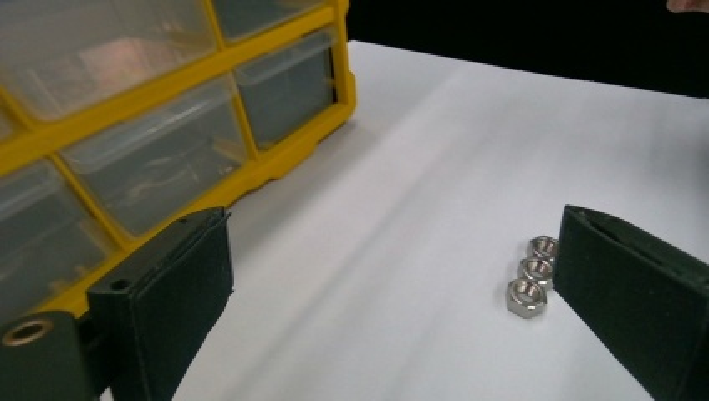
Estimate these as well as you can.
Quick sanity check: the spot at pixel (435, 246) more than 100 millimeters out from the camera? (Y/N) Y.
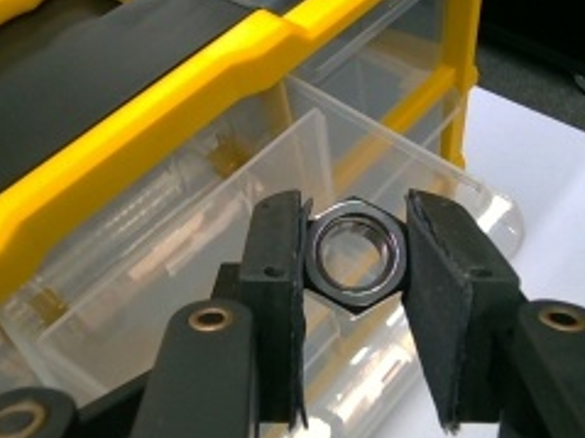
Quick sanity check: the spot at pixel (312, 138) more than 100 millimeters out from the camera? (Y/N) Y.
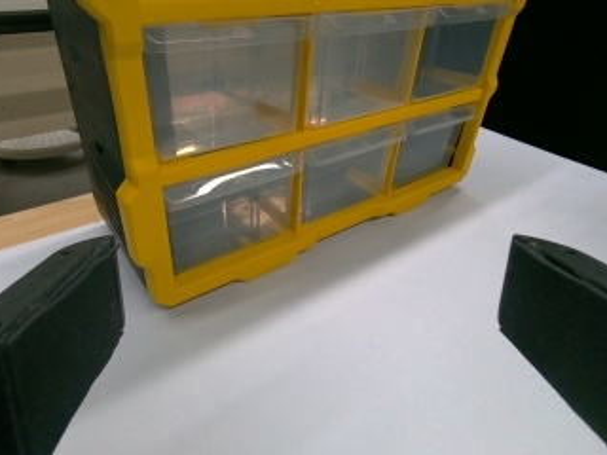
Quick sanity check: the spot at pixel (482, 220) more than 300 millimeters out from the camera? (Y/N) Y.
